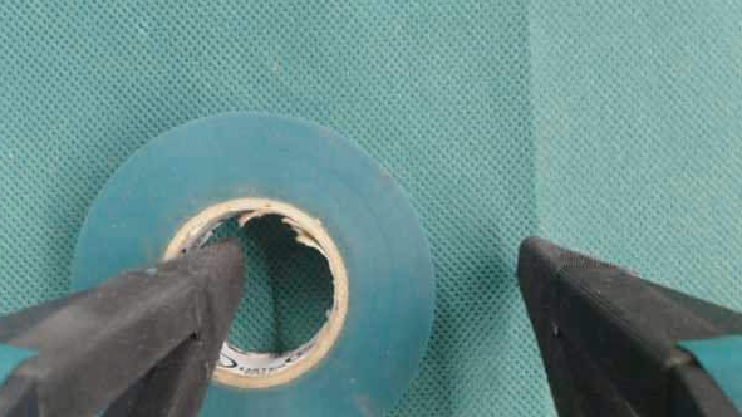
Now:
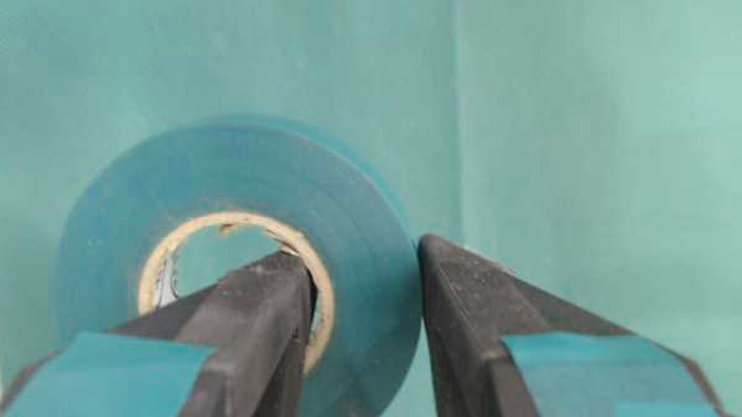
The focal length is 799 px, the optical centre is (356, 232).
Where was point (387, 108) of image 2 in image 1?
[424, 103]
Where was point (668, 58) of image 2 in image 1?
out of view
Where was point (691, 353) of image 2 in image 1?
out of view
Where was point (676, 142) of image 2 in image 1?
out of view
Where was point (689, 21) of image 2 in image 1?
out of view
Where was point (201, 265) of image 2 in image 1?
hidden
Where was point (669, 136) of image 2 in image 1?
out of view
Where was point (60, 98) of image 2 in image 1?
out of view
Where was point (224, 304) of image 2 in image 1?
on the gripper
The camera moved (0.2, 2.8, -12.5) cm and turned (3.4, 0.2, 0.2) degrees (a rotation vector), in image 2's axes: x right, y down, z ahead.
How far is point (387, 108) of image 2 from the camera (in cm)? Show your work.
Same point in image 1: (424, 103)
Lens distortion: small
Corrected for the turn = (424, 103) rotated by (-3.4, -0.2, -0.2) degrees = (420, 151)
Shift in y = 151 - 108 = 43 px
Pixels from centre = 151 - 232 = -81 px
Depth = (focal length · move down - pixels from centre · move ahead) / shift = (799 · 2.8 - (-81) · (-12.5)) / 43 = (2237.2 - 1012.5) / 43 = 1224.7 / 43 = 28.5 cm
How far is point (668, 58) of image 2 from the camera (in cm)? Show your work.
Same point in image 1: out of view, so can't triangulate
Estimated depth ≈ 28.7 cm
